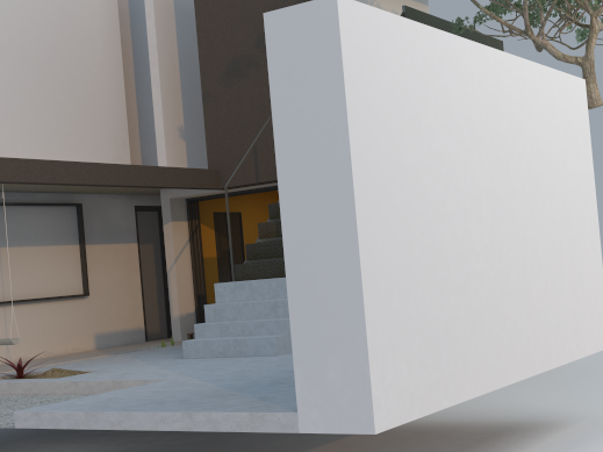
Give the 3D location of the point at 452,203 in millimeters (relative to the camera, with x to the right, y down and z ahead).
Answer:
(957, -139, 6498)

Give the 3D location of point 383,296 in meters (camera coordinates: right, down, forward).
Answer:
(0.45, 0.39, 5.64)

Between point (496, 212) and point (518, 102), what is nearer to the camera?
point (496, 212)

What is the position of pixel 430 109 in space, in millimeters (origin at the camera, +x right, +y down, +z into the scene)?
(798, -718, 6359)

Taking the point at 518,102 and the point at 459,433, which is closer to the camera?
the point at 518,102

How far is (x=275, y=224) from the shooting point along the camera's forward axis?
11488 millimetres

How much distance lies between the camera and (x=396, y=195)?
5878mm

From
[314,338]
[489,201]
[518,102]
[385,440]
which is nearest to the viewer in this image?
[314,338]

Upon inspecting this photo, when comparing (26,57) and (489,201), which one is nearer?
(489,201)

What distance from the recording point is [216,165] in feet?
45.2

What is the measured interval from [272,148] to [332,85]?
25.4ft

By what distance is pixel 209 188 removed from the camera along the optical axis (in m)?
13.7

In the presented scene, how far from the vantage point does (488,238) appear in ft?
22.7

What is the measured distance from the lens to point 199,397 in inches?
268

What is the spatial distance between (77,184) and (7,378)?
98.0 inches

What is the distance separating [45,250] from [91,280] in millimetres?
923

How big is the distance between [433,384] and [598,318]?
3.22 m

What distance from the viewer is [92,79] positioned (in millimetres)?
14734

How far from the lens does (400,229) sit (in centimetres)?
587

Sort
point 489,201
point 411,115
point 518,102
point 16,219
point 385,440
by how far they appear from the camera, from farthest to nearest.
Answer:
point 16,219
point 385,440
point 518,102
point 489,201
point 411,115

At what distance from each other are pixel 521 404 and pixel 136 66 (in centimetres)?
859

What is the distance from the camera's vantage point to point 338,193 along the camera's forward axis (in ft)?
18.1

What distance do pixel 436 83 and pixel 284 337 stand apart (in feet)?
13.3
